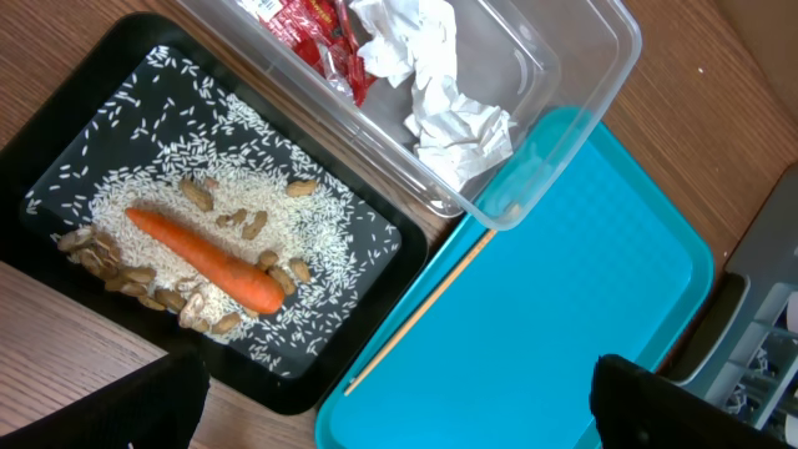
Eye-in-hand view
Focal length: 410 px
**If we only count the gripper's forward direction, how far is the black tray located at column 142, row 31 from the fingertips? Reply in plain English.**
Estimated 241 mm.

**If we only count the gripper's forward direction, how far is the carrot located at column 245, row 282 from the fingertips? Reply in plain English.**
Estimated 185 mm.

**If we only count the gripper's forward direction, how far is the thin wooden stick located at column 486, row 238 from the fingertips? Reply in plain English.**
Estimated 273 mm.

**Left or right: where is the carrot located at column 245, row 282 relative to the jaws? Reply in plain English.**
The carrot located at column 245, row 282? left.

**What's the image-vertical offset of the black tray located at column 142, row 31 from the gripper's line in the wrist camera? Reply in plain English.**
Offset is 71 mm up.

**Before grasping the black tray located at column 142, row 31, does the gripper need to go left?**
yes

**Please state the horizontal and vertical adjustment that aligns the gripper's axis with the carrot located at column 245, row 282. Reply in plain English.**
To line the gripper up with the carrot located at column 245, row 282 in its own frame, it should move 118 mm to the left and 101 mm down.

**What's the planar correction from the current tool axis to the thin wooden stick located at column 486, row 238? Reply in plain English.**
Move 83 mm to the right and 110 mm down.

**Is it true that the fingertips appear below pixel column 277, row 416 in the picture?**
No.

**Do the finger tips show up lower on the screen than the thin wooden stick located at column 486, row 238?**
Yes.

